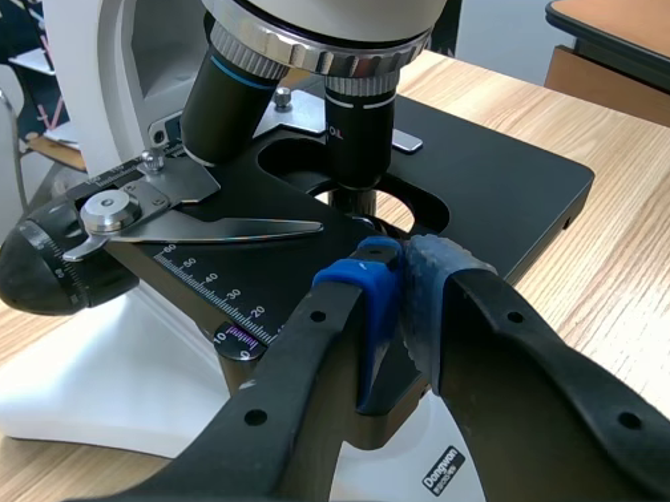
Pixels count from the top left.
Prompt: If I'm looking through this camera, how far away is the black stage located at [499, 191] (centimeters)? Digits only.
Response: 18.2

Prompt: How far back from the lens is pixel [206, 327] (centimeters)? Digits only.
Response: 15.0

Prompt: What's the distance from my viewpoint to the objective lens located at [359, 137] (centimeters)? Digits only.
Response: 16.4

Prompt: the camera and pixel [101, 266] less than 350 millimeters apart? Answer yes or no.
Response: Yes

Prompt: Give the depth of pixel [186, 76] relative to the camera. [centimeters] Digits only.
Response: 22.2

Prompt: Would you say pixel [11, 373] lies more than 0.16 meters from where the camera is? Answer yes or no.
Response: Yes

